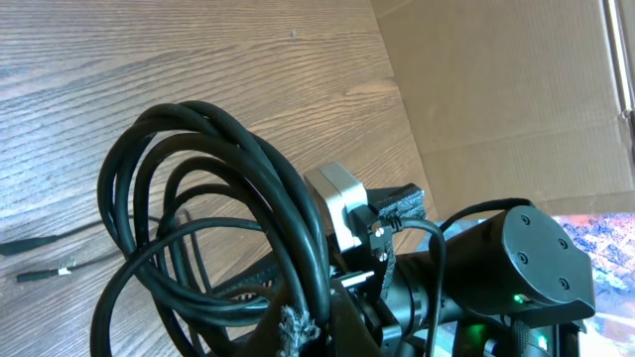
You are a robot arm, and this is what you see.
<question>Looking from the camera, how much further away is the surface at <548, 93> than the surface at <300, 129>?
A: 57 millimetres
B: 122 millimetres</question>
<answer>B</answer>
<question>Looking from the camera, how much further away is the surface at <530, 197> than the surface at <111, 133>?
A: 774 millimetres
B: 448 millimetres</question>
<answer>B</answer>
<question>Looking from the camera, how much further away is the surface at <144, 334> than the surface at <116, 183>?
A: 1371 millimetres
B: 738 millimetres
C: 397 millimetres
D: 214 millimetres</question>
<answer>D</answer>
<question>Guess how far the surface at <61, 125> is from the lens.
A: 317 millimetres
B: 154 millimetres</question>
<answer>A</answer>
